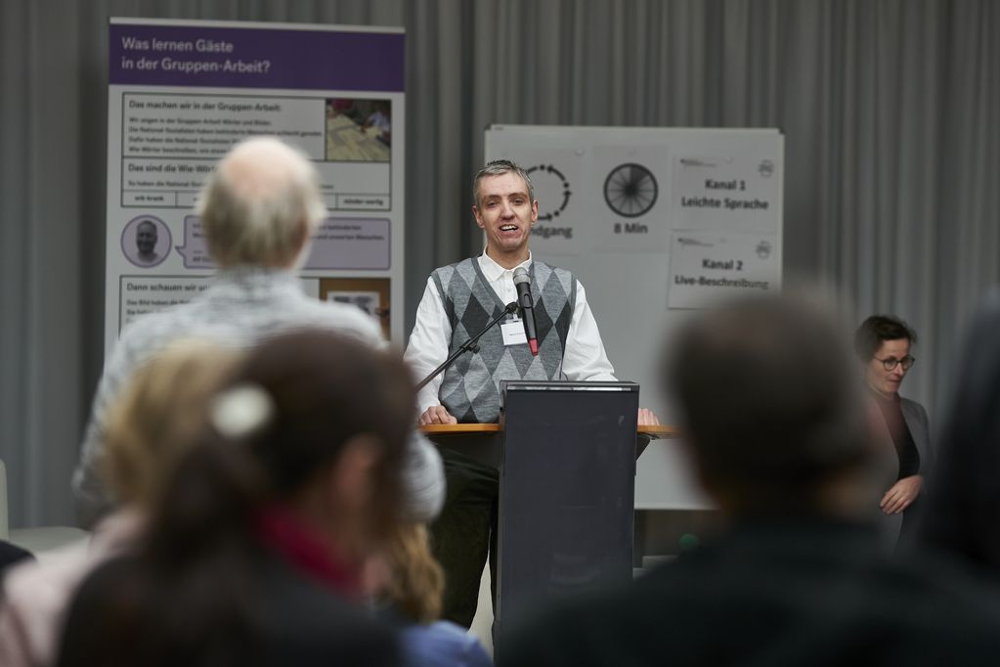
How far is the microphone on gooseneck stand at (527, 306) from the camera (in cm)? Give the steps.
Endpoints: (520, 266), (533, 355)
Actual size ≈ 22.7 cm
Size in the image = √((533 − 520)² + (355 − 266)²) = 90 px
Focal length ≈ 3380 px
Depth = focal length × actual size / size in the image = 3380 × 22.7 / 90 = 852.5 cm
